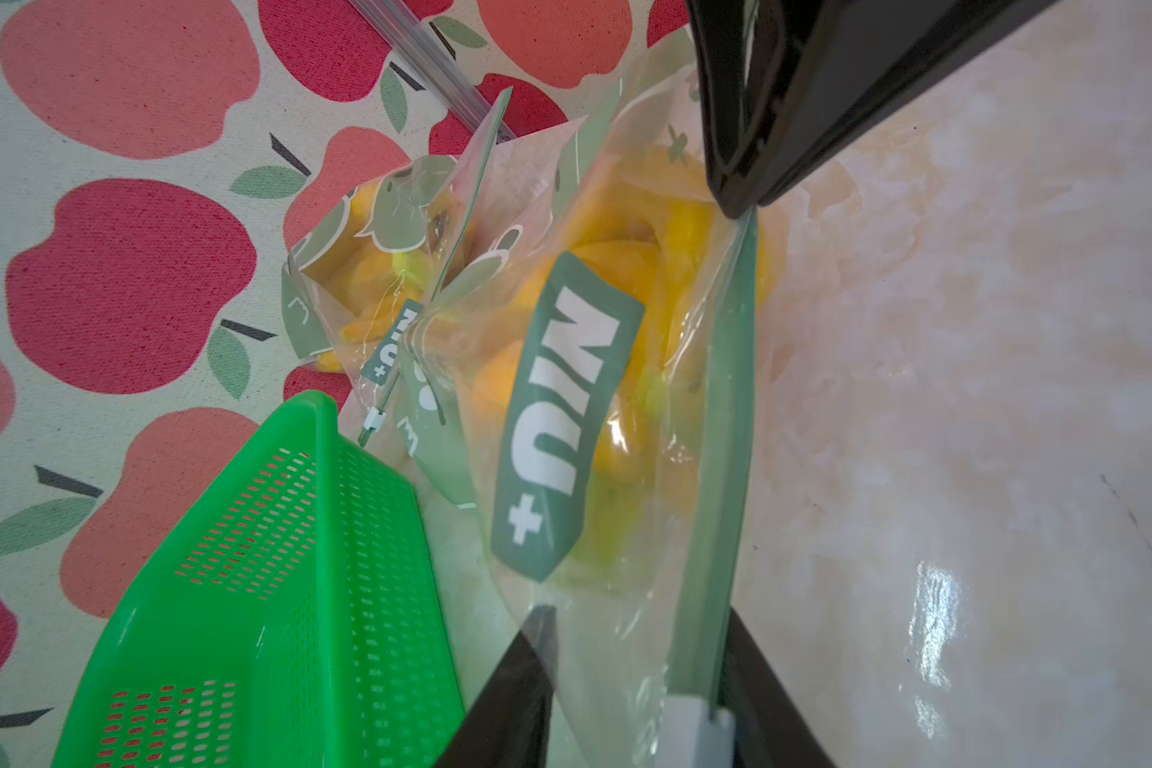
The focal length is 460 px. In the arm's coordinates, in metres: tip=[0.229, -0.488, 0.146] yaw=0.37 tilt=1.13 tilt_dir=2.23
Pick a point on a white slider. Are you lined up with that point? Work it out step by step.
White slider: at (697, 740)
Going straight down, the gripper lands at: (805, 655)
Offset right in the picture ~ 0.023 m, ignoring height (the point only appears left of the landing spot because of the viewpoint)
Offset up in the picture ~ -0.015 m
Picture right, in the arm's axes = (cos(yaw), sin(yaw)) = (cos(0.37), sin(0.37)) = (0.932, 0.362)
Picture up, in the arm's axes = (-sin(yaw), cos(yaw)) = (-0.362, 0.932)
Move = offset right * picture right + offset up * picture up = 0.023 * (0.932, 0.362) + (-0.015) * (-0.362, 0.932) = (0.027, -0.006) m
Goal = tip + move = (0.229, -0.488) + (0.027, -0.006) = (0.256, -0.494) m
Distance to move = sqrt(0.027**2 + (-0.006)**2) = 0.028 m
Lined up (within 0.02 m)? 0.028 >= 0.02, so no
